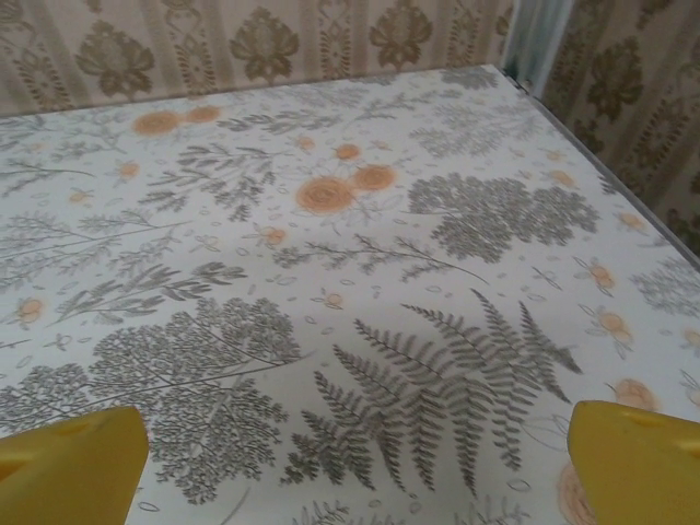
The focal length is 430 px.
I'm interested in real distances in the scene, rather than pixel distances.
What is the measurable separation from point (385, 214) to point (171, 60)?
285 millimetres

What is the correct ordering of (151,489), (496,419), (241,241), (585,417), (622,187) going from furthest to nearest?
(622,187) → (241,241) → (496,419) → (151,489) → (585,417)

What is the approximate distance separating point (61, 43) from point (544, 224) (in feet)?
1.449

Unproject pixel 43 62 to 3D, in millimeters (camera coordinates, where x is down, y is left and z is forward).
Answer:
(-185, 288, 392)

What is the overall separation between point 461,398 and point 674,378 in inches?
4.41

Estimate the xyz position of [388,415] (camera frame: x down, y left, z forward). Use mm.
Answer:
(73, -17, 204)

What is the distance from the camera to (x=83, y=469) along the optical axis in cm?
7.4

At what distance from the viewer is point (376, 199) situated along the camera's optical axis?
1.008ft

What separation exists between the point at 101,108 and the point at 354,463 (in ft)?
1.262

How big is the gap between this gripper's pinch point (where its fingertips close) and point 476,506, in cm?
12.0

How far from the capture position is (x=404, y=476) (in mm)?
186

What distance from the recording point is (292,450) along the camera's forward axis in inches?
7.63

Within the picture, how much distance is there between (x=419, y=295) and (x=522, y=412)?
0.082 m

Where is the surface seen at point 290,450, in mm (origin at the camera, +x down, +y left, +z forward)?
(86, 29, 194)

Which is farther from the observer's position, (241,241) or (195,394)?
(241,241)

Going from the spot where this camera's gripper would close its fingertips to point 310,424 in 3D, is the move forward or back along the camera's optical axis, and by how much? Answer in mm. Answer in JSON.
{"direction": "forward", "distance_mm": 108}

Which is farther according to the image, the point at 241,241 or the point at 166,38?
the point at 166,38

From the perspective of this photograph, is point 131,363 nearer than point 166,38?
Yes

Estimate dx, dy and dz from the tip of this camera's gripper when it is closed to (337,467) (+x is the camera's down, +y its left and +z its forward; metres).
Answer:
(0.056, 0.008, 0.096)

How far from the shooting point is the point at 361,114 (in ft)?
1.264

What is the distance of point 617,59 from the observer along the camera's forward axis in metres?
0.379

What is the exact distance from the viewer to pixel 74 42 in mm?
385

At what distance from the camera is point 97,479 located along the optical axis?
0.078 metres

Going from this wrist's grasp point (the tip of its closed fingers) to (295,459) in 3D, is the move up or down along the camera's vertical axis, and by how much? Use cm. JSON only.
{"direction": "down", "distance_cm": 5.3}

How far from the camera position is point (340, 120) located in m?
0.377

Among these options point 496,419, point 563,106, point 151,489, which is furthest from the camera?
point 563,106

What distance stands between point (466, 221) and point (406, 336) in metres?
0.103
